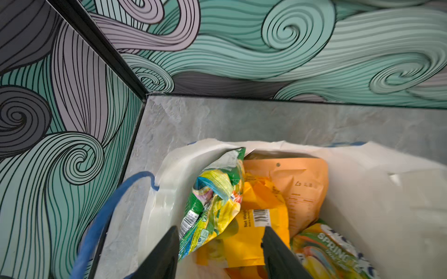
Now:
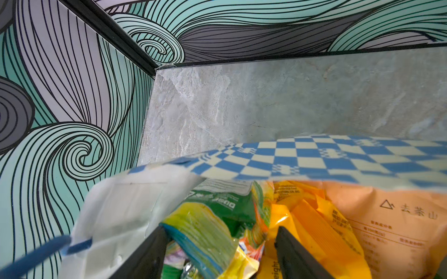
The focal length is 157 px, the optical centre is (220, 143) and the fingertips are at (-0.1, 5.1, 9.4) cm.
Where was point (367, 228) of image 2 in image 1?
[290, 197]
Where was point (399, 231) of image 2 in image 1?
[303, 196]
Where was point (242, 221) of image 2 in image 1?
[233, 180]
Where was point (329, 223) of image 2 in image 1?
[271, 191]
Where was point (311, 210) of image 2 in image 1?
[262, 185]
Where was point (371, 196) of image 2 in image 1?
[291, 180]
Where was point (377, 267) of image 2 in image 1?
[294, 217]
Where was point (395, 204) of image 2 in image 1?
[301, 182]
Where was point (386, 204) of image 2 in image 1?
[298, 183]
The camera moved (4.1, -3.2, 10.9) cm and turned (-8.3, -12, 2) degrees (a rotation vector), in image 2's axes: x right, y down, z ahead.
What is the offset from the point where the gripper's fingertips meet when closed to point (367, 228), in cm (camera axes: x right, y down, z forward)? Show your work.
Match in image 1: (290, 197)
Lens distortion: small
With the camera's turn undone = (290, 197) rotated by (8.3, 12, -2) degrees = (332, 174)
Disparity in y = 174 - 228 = -54 px
Pixels from centre = 174 - 143 = 31 px
Depth = (focal length * move down - pixels from centre * move ahead) / disparity = (157 * (-3.2) - 31 * 10.9) / (-54) = (-502.4 - 337.9) / (-54) = -840.3 / (-54) = 15.6 cm
Right of the camera: about 14.7 cm
Down from the camera: about 7.9 cm
Offset = (right, down, depth) - fingertips = (14.7, 7.9, 15.6) - (-0.1, 5.1, 9.4) = (14.8, 2.8, 6.2) cm
Would closing now pinch that exact spot? no
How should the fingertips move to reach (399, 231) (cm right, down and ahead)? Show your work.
Match in image 1: (303, 196)
Lens distortion: small
With the camera's turn undone = (303, 196) rotated by (8.3, 12, -2) degrees = (348, 174)
Disparity in y = 174 - 231 = -57 px
Pixels from centre = 174 - 143 = 31 px
Depth = (focal length * move down - pixels from centre * move ahead) / disparity = (157 * (-3.2) - 31 * 10.9) / (-57) = (-502.4 - 337.9) / (-57) = -840.3 / (-57) = 14.7 cm
Right of the camera: about 16.9 cm
Down from the camera: about 7.7 cm
Offset = (right, down, depth) - fingertips = (16.9, 7.7, 14.7) - (-0.1, 5.1, 9.4) = (17.0, 2.6, 5.3) cm
Would closing now pinch that exact spot? no
